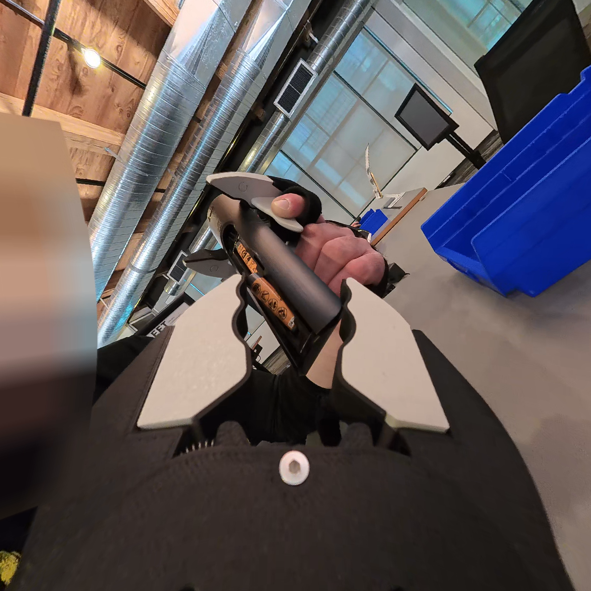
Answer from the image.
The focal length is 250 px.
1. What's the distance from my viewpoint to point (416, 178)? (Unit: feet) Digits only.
14.5
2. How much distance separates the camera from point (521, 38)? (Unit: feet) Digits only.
2.8
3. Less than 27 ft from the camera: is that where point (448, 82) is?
yes
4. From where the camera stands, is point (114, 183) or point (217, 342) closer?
point (217, 342)
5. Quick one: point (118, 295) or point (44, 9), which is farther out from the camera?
point (118, 295)
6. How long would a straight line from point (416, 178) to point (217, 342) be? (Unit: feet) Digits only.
17.4
